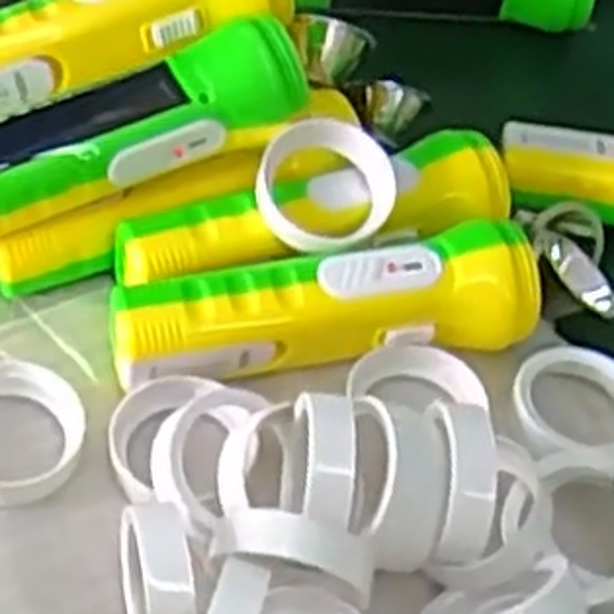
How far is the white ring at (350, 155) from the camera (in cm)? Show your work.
Opposite edges: (253, 187), (397, 187)
True size: about 5.7 cm
Apparent size = 397 - 253 = 144 px
Focal length: about 1230 px
Distance from the camera = focal length * true size / apparent size = 1230 * 5.7 / 144 = 48.7 cm
